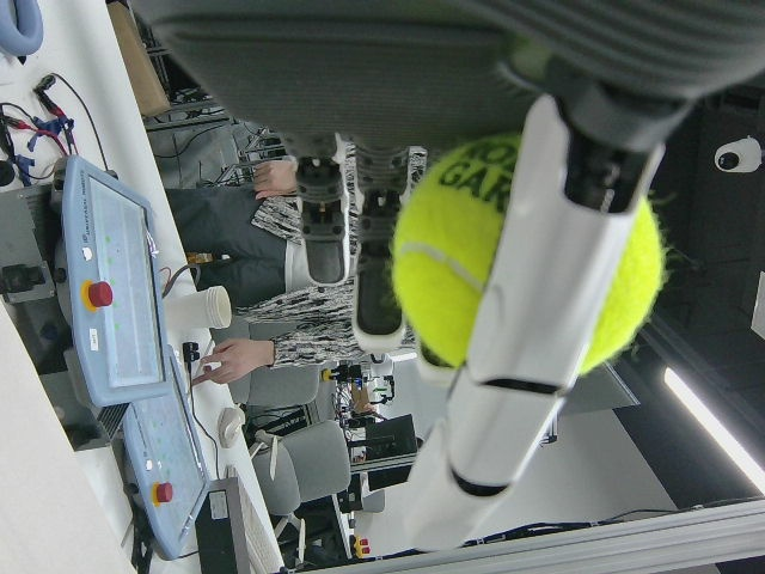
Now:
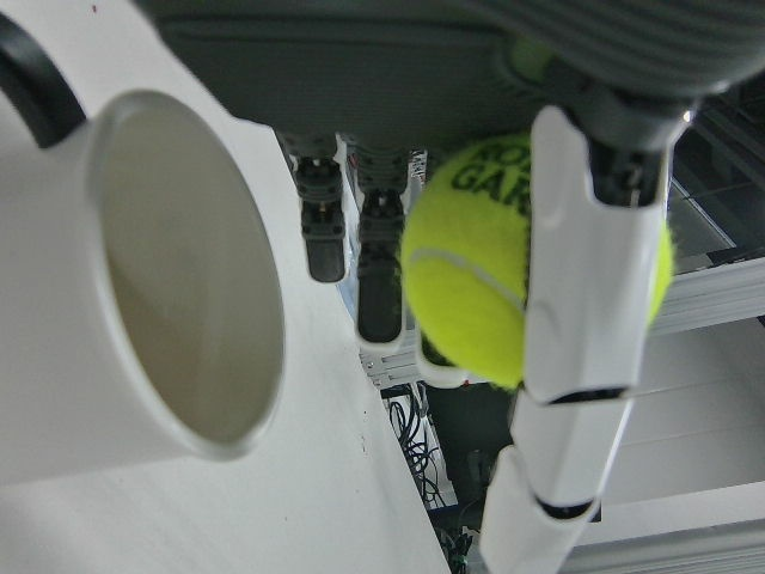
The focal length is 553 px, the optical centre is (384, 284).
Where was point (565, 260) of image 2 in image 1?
moved
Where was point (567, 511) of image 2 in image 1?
on the gripper
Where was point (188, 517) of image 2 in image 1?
out of view
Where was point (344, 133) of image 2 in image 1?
on the gripper
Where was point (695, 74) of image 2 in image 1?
on the gripper
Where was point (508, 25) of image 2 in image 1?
on the gripper
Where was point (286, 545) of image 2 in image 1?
out of view
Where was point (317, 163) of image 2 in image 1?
on the gripper
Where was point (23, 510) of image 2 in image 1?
out of view
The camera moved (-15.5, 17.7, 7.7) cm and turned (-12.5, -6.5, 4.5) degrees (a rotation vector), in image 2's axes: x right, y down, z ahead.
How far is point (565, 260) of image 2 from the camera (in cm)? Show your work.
In image 1: it moved, so can't triangulate
Depth by eye ≈ 7.5 cm
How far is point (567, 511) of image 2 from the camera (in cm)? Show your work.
In image 1: it moves with the camera, so can't triangulate
Depth by eye ≈ 9.2 cm
